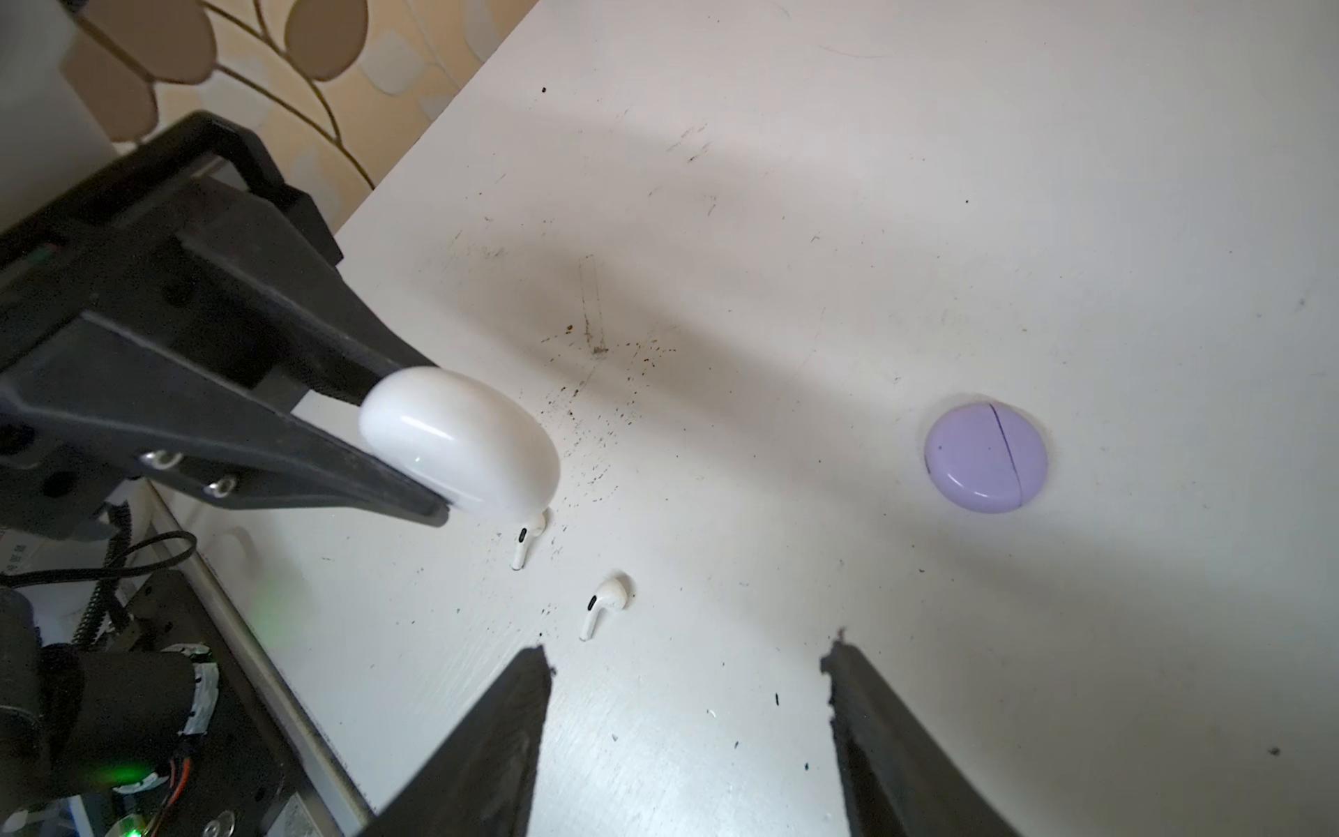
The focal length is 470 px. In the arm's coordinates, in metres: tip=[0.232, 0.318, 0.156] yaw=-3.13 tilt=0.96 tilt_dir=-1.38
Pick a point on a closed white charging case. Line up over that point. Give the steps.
Closed white charging case: pixel (461, 441)
Spot straight below the gripper: (760, 667)
Error right in the picture ~ -0.046 m
Error up in the picture ~ 0.044 m
Picture right, in the arm's axes = (cos(yaw), sin(yaw)) = (cos(-3.13), sin(-3.13)) = (-1.000, -0.012)
Picture up, in the arm's axes = (-sin(yaw), cos(yaw)) = (0.012, -1.000)
Move = error right * picture right + error up * picture up = -0.046 * (-1.000, -0.012) + 0.044 * (0.012, -1.000) = (0.047, -0.043) m
Target = tip + move = (0.232, 0.318) + (0.047, -0.043) = (0.279, 0.275) m
Length of the move = sqrt(0.047**2 + (-0.043)**2) = 0.064 m
Lined up before moving (within 0.02 m)? 0.064 >= 0.02, so no
